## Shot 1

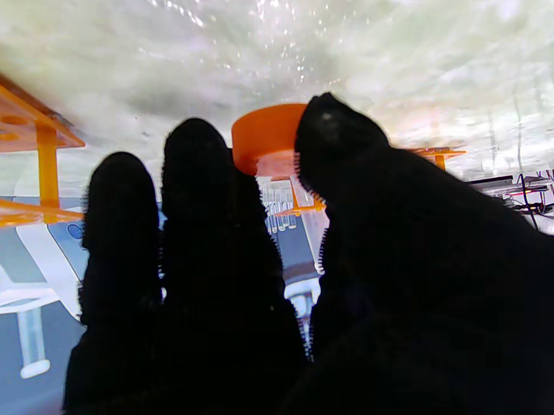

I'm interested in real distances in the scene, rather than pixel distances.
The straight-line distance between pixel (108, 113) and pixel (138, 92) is 31 millimetres.
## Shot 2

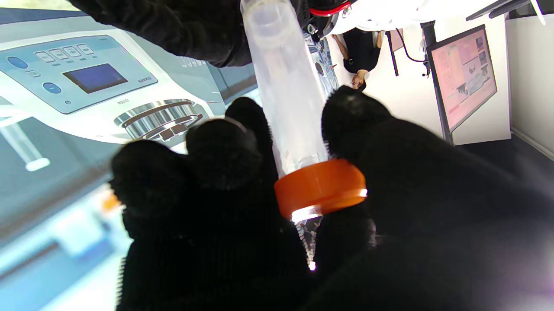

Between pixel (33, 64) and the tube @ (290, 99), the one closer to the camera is the tube @ (290, 99).
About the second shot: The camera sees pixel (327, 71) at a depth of 2829 millimetres.
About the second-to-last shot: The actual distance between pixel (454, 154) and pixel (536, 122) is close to 83 millimetres.
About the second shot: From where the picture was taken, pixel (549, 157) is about 2680 millimetres away.
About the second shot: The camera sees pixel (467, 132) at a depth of 3474 millimetres.
